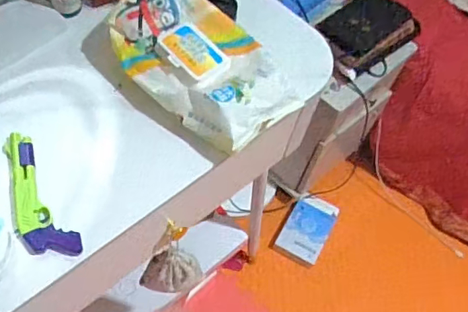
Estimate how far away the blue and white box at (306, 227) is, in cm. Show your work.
Opposite edges: (322, 199), (292, 257)
Actual span ≈ 18.3 cm
Span in the image = √((322 - 292)² + (257 - 199)²) = 65 px
Focal length ≈ 500 px
Distance from the camera = focal length × actual span / span in the image = 500 × 18.3 / 65 = 140.8 cm
